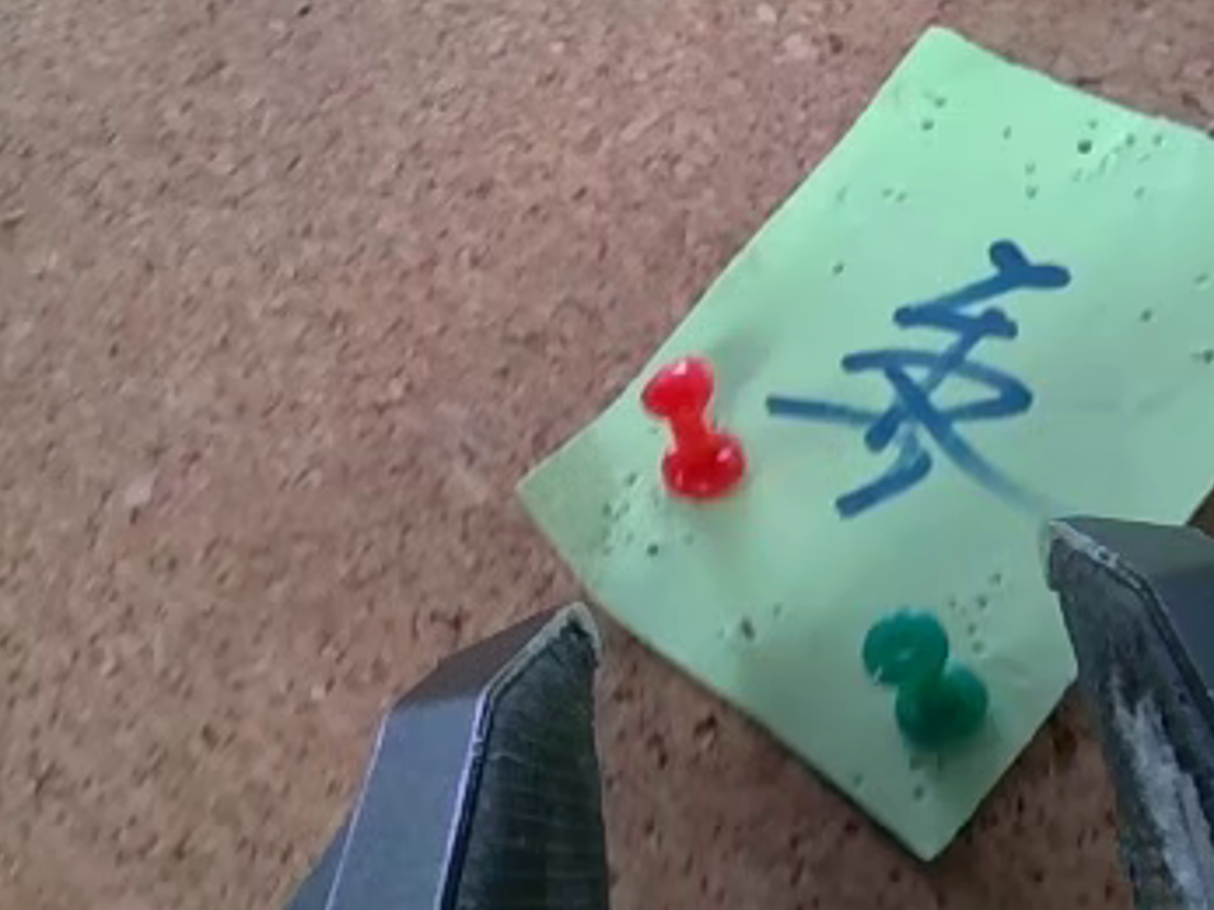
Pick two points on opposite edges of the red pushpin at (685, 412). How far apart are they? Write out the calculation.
Physical size ~ 1.3 cm
Endpoints: (669, 364), (713, 497)
Apparent size = sqrt((713 - 669)**2 + (497 - 364)**2) = 140 px
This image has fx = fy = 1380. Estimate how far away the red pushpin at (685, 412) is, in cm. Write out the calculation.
Depth = focal length * physical size / apparent size = 1380 * 1.3 / 140 = 12.8 cm
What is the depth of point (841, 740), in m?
0.121
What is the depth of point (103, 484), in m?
0.147
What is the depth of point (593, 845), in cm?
11.1
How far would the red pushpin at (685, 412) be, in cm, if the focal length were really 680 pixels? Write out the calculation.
Depth = focal length * physical size / apparent size = 680 * 1.3 / 140 = 6.3 cm
